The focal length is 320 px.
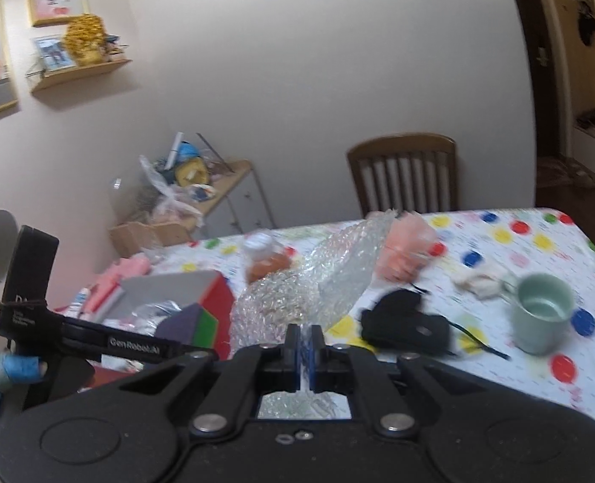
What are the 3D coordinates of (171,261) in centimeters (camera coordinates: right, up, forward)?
(-34.3, -5.2, 81.8)

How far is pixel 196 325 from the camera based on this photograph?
26.7 cm

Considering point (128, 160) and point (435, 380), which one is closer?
point (435, 380)

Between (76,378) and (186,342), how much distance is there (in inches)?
4.03

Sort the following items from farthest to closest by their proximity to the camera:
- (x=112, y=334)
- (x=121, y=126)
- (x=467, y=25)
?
(x=121, y=126), (x=467, y=25), (x=112, y=334)

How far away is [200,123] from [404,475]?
148.4 cm

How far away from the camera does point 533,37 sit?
5.644 feet

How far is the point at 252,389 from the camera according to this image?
0.253ft

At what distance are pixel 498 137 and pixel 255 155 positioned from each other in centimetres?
105.3

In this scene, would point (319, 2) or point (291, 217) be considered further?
point (291, 217)

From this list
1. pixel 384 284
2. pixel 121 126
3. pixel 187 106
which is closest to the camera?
pixel 384 284

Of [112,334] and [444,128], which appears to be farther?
[444,128]

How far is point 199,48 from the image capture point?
1.141 metres

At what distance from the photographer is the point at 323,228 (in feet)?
2.395

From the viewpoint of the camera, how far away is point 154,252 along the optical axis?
838 mm

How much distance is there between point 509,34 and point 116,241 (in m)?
1.662

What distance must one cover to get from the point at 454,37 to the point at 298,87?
0.657m

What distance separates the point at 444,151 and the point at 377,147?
0.267 m

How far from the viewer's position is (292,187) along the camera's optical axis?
141.1 cm

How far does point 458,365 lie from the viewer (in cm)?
32.9

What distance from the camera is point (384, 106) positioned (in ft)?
3.729

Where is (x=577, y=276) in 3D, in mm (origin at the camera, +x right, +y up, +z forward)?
(449, -49, 359)

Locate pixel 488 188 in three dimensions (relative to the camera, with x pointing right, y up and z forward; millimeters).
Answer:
(825, 241, 1190)
